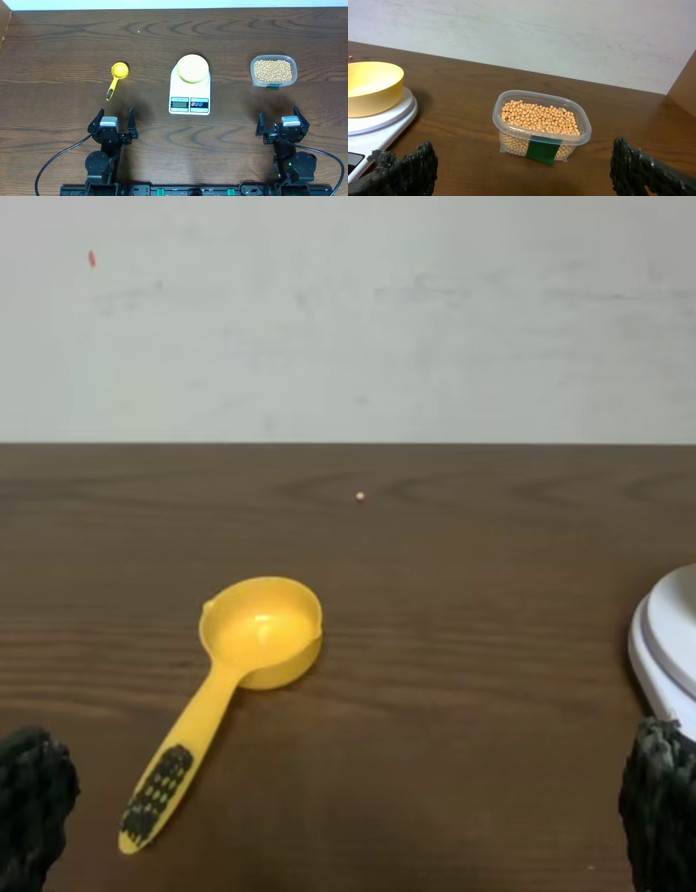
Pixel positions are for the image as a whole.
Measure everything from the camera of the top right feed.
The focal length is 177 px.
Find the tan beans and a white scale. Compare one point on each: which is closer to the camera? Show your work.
Tan beans: pixel (539, 118), depth ≈ 31.1 cm
White scale: pixel (378, 122), depth ≈ 26.8 cm
Depths: 26.8 < 31.1
Answer: white scale
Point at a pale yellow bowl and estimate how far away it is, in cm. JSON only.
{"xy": [370, 86], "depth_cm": 31.4}
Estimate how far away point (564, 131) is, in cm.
29.6
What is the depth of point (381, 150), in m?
0.249
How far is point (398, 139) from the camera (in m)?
0.291
